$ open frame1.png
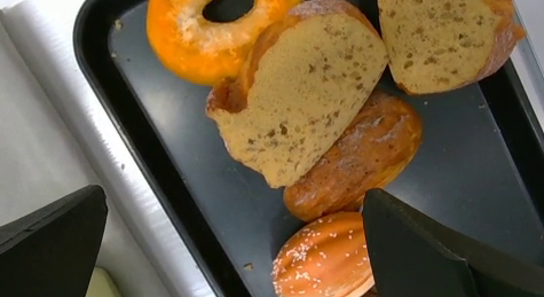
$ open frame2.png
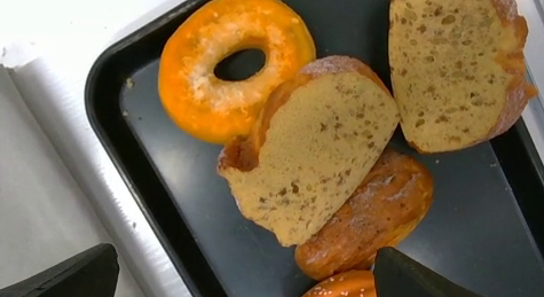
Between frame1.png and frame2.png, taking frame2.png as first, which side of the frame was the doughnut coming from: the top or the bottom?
the bottom

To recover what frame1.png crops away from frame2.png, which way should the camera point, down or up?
up

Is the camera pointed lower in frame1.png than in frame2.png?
yes

